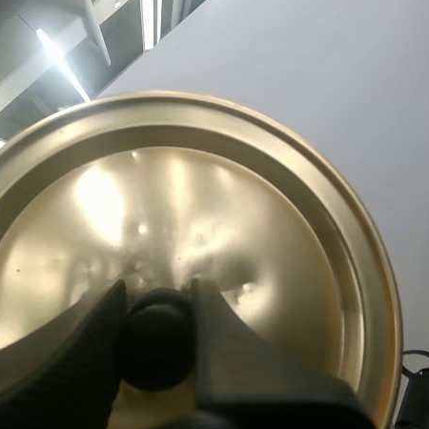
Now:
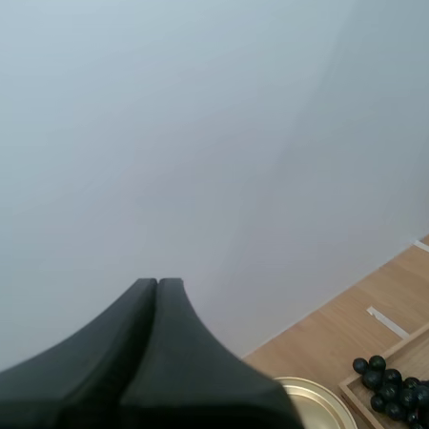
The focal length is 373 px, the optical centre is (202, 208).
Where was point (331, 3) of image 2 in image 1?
[426, 126]
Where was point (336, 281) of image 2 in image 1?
out of view
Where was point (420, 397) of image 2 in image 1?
out of view
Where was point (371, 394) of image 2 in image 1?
out of view
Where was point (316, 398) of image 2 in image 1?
out of view
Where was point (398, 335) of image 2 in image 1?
out of view
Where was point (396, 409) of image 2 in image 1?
out of view
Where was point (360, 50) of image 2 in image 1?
out of view
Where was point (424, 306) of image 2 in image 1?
out of view
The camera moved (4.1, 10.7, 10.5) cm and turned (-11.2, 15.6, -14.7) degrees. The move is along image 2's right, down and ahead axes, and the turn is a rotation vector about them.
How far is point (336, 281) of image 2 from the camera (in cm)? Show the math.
Match in image 1: out of view, so can't triangulate
Estimated depth ≈ 64.3 cm
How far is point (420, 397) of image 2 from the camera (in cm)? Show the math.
Match in image 1: out of view, so can't triangulate
Estimated depth ≈ 40.3 cm
